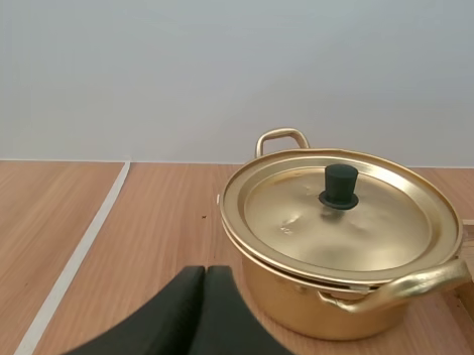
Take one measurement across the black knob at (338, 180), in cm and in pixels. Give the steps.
Real size: about 3.3 cm
Opposite edges: (338, 163), (338, 210)
Apparent size = 210 - 163 = 47 px
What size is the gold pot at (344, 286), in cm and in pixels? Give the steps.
Real size: about 19.0 cm
Opposite edges: (278, 129), (395, 324)
Apparent size = sqrt((395 - 278)^2 + (324 - 129)^2) = 227 px
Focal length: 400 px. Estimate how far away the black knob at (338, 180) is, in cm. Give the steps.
Distance = focal length * real size / apparent size = 400 * 3.3 / 47 = 28.1 cm
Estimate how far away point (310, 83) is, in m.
0.450
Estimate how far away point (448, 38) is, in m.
0.422
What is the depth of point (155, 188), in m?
0.451
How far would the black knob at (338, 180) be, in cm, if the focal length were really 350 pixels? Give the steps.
Distance = focal length * real size / apparent size = 350 * 3.3 / 47 = 24.6 cm
